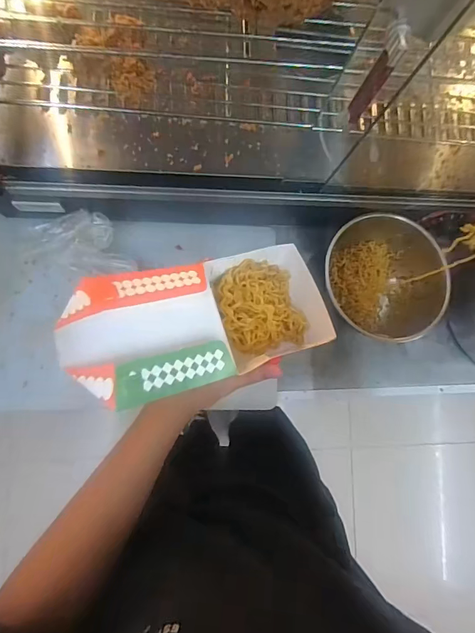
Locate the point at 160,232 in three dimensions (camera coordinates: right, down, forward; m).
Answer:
(-0.116, -0.126, 0.594)

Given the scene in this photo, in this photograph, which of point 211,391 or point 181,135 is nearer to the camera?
point 211,391

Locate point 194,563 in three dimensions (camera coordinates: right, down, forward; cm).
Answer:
(-4.2, 24.3, 39.0)

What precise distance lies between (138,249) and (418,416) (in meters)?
1.66

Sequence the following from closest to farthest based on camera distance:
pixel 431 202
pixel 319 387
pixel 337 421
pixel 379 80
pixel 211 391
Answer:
pixel 379 80
pixel 211 391
pixel 431 202
pixel 319 387
pixel 337 421

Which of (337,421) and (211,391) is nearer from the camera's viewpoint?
(211,391)

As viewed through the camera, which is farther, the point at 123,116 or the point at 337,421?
the point at 337,421

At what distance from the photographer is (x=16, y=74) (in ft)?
1.60

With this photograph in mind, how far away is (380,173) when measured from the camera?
26.12 inches

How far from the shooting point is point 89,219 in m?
0.54

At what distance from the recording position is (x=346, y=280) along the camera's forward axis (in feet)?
2.00

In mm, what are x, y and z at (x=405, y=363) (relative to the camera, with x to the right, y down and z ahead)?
(272, 76, 641)

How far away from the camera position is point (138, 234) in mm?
580

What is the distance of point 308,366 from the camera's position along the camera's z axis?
2.016ft

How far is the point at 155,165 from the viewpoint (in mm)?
513

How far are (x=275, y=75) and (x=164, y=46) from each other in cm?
15.4

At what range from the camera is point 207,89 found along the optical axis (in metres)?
0.53

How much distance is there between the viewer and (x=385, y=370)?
633 millimetres

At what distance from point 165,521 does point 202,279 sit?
0.907 feet

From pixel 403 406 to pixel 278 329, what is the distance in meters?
1.58

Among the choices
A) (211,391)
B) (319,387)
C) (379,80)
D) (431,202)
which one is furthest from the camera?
(319,387)

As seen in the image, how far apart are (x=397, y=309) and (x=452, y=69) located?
0.36 meters

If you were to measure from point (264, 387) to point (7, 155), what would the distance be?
449 millimetres
